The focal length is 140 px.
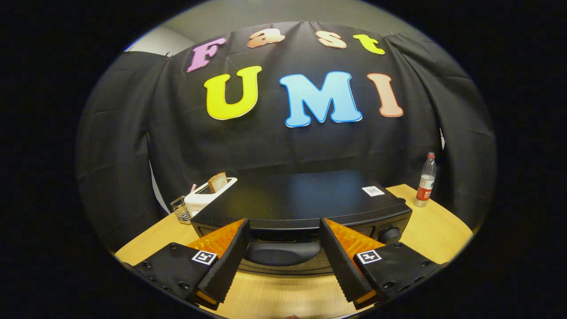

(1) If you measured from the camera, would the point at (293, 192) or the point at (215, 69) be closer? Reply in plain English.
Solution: The point at (293, 192) sits closer.
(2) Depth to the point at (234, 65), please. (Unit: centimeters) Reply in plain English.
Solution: It's about 54.4 cm away.
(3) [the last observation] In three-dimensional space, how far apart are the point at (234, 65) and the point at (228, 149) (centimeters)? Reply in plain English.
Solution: It's about 52.3 cm.
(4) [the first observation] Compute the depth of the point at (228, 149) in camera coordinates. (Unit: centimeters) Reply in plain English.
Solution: Close to 61.2 cm.
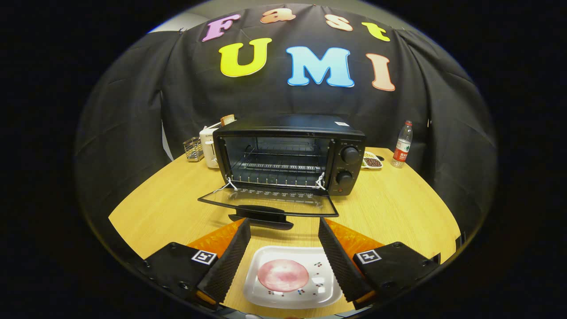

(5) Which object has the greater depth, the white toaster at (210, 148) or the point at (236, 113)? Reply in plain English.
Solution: Looks like the point at (236, 113).
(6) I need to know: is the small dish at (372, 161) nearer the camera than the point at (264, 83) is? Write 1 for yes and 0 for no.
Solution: 1
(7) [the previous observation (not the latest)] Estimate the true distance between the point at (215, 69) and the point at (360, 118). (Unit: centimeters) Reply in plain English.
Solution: Somewhere around 81.9 cm.
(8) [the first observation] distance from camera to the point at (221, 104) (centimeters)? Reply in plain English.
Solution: Its depth is about 57.5 cm.
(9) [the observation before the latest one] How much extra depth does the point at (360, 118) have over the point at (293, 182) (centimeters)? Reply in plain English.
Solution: Roughly 27.2 cm.
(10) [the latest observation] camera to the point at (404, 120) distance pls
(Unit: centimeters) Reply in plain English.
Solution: It's 63.6 cm away.
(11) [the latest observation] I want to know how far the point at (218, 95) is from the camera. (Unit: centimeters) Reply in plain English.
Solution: Maybe 64.7 cm.
